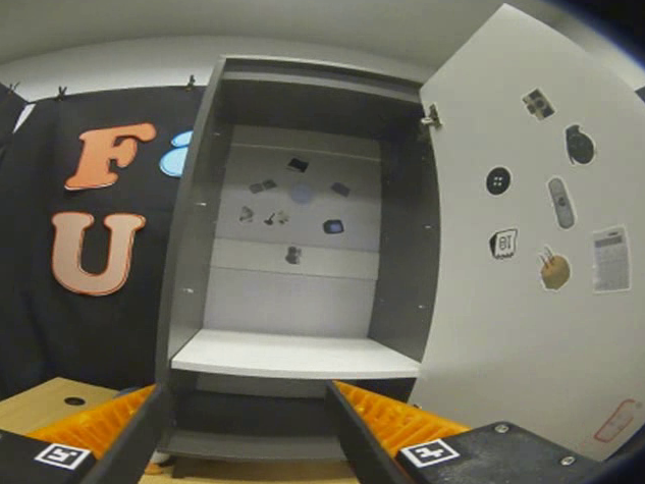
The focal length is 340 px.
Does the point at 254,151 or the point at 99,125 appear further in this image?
the point at 99,125

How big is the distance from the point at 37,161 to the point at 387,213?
607 millimetres

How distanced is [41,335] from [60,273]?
14.1 centimetres

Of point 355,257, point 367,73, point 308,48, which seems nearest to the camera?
point 367,73

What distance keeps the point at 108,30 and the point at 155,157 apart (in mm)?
922

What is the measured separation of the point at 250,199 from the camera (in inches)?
12.38

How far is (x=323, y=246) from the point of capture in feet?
1.04

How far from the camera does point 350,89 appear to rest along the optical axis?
0.745ft

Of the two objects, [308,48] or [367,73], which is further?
[308,48]

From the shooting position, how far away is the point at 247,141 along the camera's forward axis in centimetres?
32.2

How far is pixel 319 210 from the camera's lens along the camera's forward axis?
0.32 m

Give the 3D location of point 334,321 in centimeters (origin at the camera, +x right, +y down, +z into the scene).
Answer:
(1.4, 8.6, 30.8)

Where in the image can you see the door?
(558,297)

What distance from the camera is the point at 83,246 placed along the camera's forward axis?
418 millimetres

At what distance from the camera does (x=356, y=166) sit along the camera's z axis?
34.0 centimetres

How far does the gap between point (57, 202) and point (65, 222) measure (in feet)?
0.17

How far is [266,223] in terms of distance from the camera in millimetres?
313

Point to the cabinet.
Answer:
(293, 358)

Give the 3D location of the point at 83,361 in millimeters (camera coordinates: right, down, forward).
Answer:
(-385, 225, 397)
